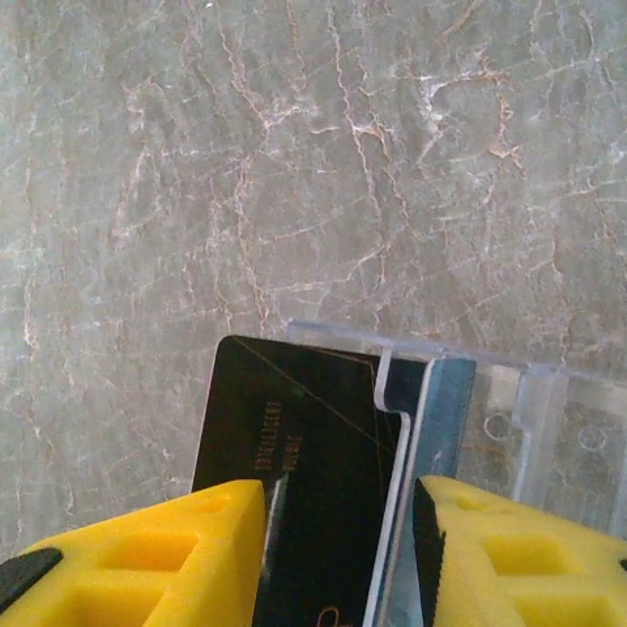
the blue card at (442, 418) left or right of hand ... Right.
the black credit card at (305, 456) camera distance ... 11.0 centimetres.
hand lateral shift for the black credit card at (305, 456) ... Left: 0.6 centimetres.
